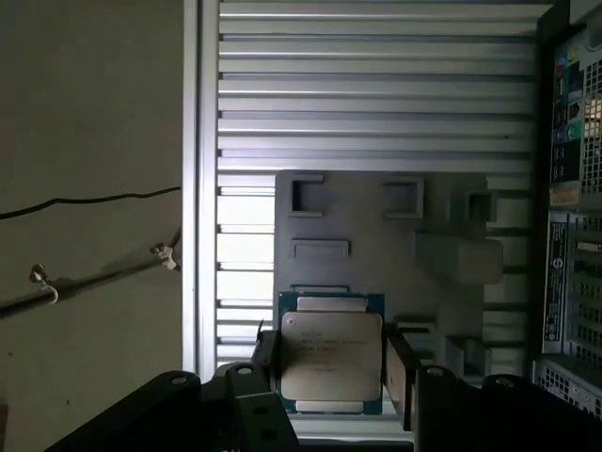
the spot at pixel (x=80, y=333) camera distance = 1265 mm
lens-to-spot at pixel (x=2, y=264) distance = 1243 mm
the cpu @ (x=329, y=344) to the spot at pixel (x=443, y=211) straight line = 269 mm
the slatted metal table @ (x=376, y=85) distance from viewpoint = 382 mm
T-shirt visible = False
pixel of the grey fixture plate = (x=376, y=245)
